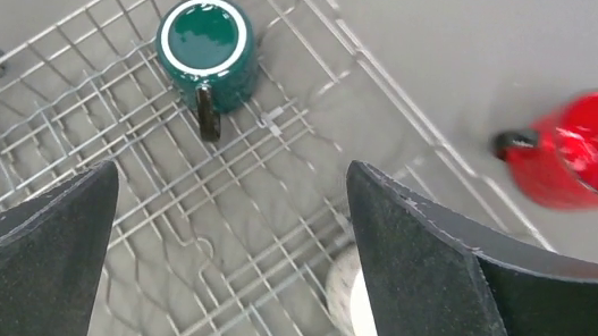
If the aim is to nudge the dark teal mug at (205, 38) so it ends up further from the red mug at (554, 157), should the gripper contact the dark teal mug at (205, 38) on its right or left side from the camera's perspective?
Answer:
right
If x were measured rightward from the left edge, which of the red mug at (554, 157) and the image centre would have the higher x, the object or the centre?
Answer:
the object
